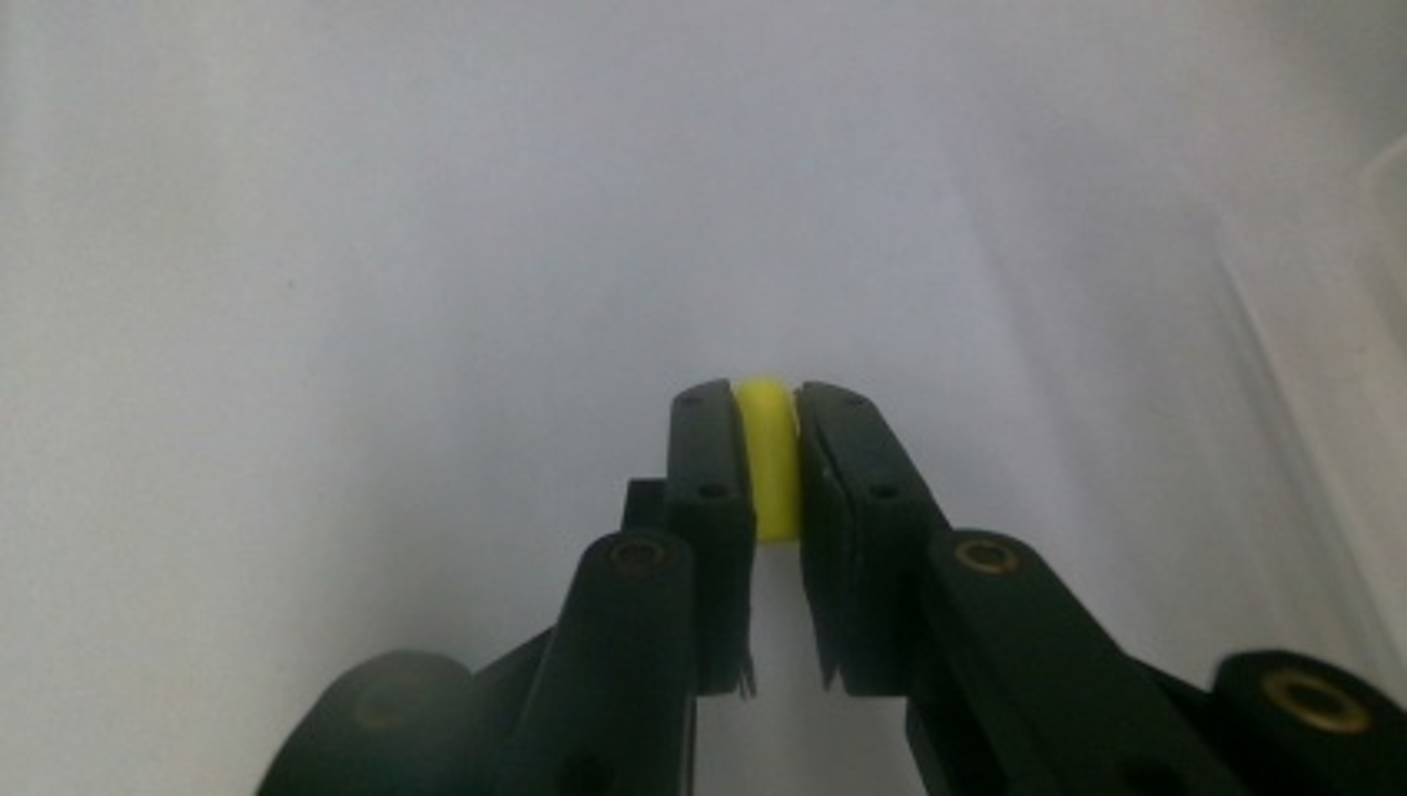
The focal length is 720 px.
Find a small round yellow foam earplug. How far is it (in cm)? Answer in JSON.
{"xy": [764, 396], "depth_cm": 9.5}
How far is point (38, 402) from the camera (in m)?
0.143
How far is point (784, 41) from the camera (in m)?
0.144
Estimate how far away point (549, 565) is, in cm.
12.4
